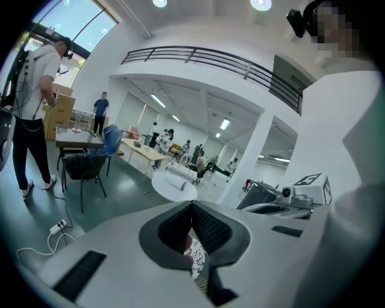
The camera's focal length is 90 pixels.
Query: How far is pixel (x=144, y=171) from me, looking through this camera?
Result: I'd estimate 8.7 ft.
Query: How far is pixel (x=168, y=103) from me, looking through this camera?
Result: I'd estimate 14.7 ft.
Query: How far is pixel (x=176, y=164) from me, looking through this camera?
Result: I'd estimate 6.9 ft.
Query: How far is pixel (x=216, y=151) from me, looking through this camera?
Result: I'd estimate 17.5 ft.
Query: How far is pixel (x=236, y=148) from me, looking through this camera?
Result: I'd estimate 17.0 ft.
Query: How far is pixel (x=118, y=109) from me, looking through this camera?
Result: I'd estimate 11.0 ft.
